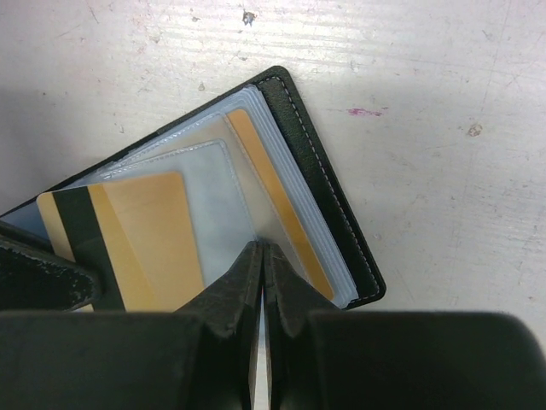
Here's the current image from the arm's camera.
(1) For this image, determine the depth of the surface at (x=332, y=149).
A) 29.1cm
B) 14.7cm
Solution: B)
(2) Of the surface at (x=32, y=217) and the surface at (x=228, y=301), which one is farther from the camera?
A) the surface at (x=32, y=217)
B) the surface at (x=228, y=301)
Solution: A)
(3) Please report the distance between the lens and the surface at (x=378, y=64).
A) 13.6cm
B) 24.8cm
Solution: A)
